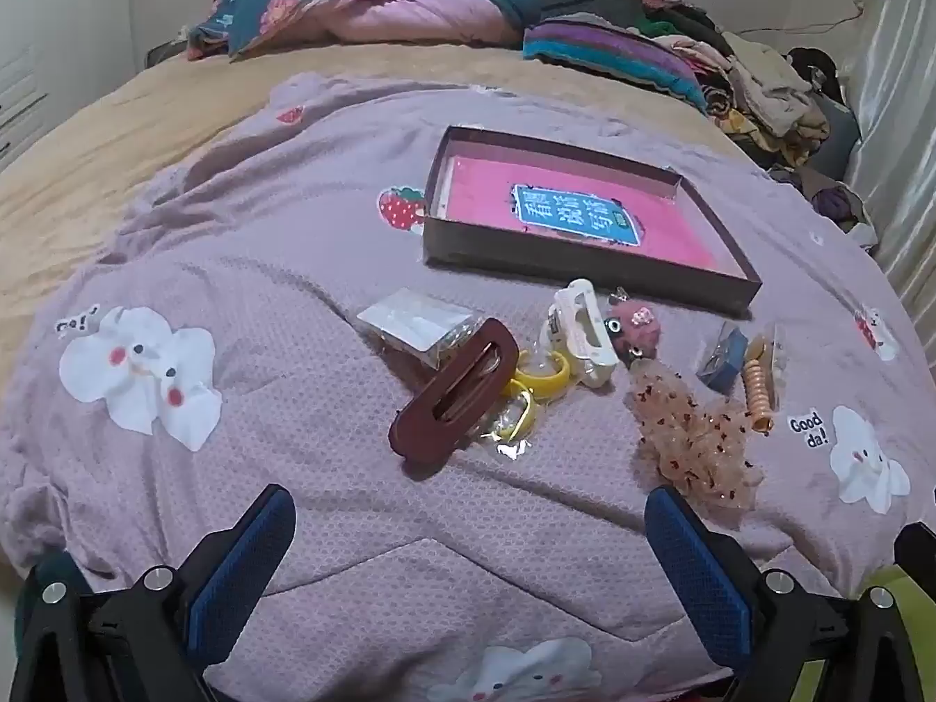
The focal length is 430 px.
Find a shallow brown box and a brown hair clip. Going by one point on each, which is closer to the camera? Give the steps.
Shallow brown box: at (578, 268), depth ≈ 31.6 cm
Brown hair clip: at (457, 393), depth ≈ 22.6 cm
Comparison: 22.6 < 31.6
Closer: brown hair clip
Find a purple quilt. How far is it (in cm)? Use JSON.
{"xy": [301, 264], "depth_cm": 29.8}
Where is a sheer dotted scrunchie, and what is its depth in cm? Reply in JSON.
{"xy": [697, 445], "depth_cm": 22.1}
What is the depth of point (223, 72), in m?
0.782
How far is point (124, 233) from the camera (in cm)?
29.9
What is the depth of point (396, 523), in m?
0.199
